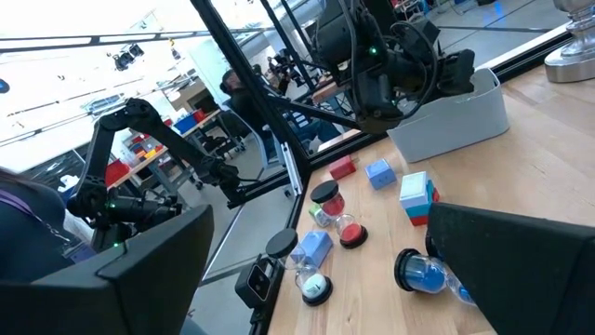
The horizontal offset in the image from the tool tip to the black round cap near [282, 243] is 2.8 centimetres to the left.
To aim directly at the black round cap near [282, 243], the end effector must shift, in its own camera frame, down.
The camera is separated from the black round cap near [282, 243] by 38.3 centimetres.
